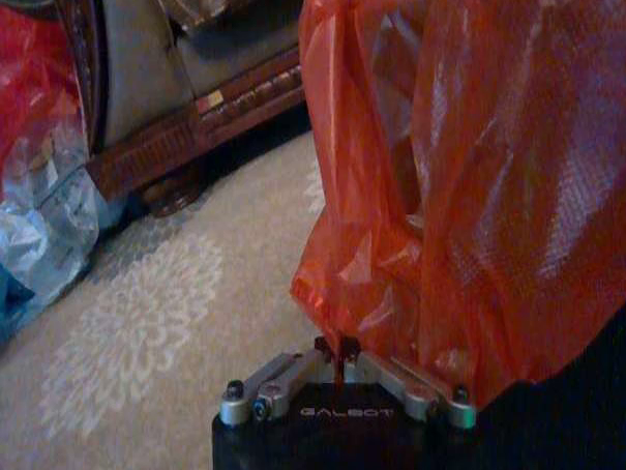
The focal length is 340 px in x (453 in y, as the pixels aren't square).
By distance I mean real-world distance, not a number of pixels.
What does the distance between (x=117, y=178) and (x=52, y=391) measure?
349 millimetres

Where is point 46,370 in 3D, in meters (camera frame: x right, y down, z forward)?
(-0.455, 0.173, 0.580)

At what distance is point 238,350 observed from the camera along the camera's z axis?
43.8cm

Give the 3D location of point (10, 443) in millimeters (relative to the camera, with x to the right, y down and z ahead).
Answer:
(-431, 223, 488)

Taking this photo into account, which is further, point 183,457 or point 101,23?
point 101,23

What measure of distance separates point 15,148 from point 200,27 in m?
0.476

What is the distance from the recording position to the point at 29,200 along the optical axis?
707mm

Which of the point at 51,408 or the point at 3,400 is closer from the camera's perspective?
the point at 51,408

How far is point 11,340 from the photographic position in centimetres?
70.0

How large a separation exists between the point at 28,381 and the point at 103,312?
0.438ft

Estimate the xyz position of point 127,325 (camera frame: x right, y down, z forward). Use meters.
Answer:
(-0.314, 0.115, 0.576)

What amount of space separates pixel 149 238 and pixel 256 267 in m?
0.361

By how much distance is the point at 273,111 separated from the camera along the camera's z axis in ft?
2.341

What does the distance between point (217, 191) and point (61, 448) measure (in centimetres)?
46.7

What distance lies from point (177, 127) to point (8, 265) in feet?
1.302

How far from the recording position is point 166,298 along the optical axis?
584mm

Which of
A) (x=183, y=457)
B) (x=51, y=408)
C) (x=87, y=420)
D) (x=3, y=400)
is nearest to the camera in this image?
(x=183, y=457)

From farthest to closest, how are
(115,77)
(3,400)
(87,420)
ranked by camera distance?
1. (115,77)
2. (3,400)
3. (87,420)

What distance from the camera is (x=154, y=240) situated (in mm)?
752

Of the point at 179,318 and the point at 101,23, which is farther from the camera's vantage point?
the point at 101,23

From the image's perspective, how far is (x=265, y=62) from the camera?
0.684m

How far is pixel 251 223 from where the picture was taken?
0.637 metres

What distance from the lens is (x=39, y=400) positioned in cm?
53.1
